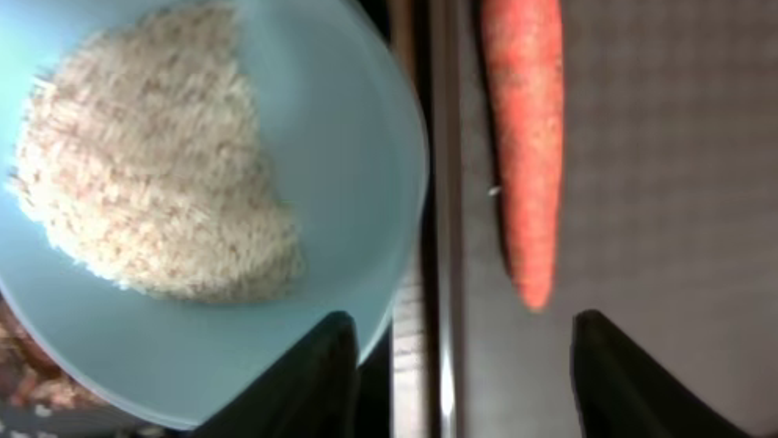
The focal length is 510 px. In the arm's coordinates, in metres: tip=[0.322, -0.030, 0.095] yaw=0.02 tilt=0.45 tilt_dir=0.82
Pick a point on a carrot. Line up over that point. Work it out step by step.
Carrot: at (521, 19)
Spot straight below the gripper: (373, 207)
Error right in the picture ≈ 0.046 m
Error up in the picture ≈ 0.068 m
Picture right, in the arm's axes = (cos(yaw), sin(yaw)) = (cos(0.02), sin(0.02)) = (1.000, 0.020)
Picture up, in the arm's axes = (-sin(yaw), cos(yaw)) = (-0.020, 1.000)
Move = error right × picture right + error up × picture up = 0.046 × (1.000, 0.020) + 0.068 × (-0.020, 1.000) = (0.045, 0.069) m
Target = tip + move = (0.322, -0.030) + (0.045, 0.069) = (0.367, 0.039) m
Length of the move = √(0.045² + 0.069²) = 0.082 m
Lined up before the move (within 0.02 m)? 0.082 ≥ 0.02, so no
